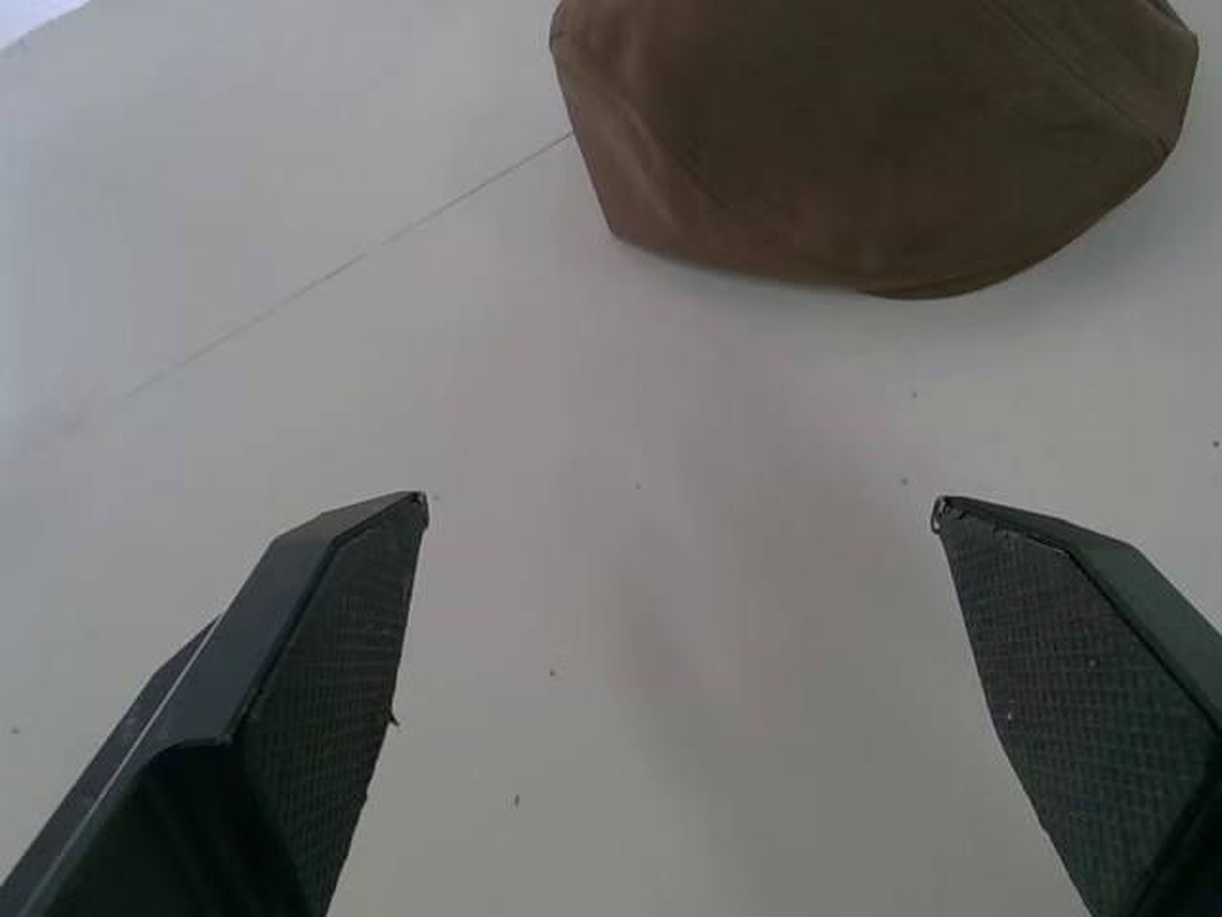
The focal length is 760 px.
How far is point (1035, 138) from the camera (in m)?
0.231
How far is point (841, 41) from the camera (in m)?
0.230
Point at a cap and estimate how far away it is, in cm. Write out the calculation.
Location: (877, 127)
Opposite edges: (581, 149), (1173, 149)
Apparent size = 1173 - 581 = 592 px
Physical size ≈ 19.6 cm
Depth = focal length · physical size / apparent size = 760 · 19.6 / 592 = 25.2 cm
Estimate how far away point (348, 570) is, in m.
0.075
